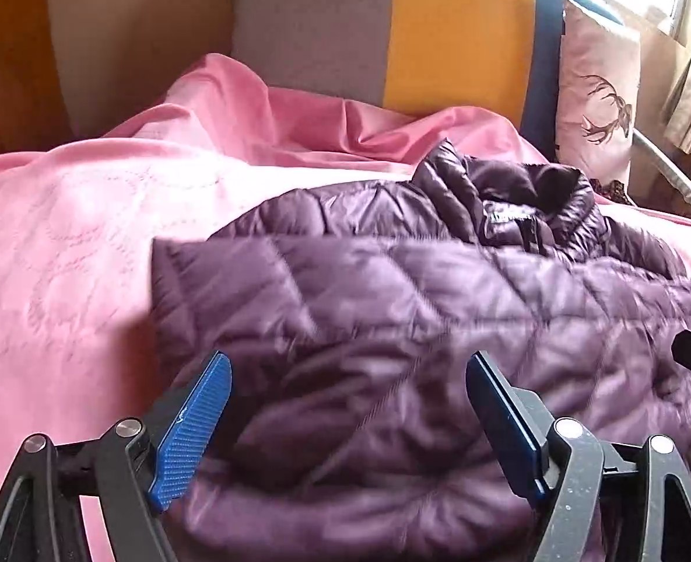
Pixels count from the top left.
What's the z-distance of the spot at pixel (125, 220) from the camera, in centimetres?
26 cm

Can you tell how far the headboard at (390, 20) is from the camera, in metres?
0.68 m

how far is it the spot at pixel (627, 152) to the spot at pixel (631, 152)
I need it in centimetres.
6 cm

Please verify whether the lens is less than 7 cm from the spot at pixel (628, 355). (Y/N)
N

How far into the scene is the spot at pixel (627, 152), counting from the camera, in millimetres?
749 mm

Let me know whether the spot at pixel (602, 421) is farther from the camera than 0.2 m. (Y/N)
N

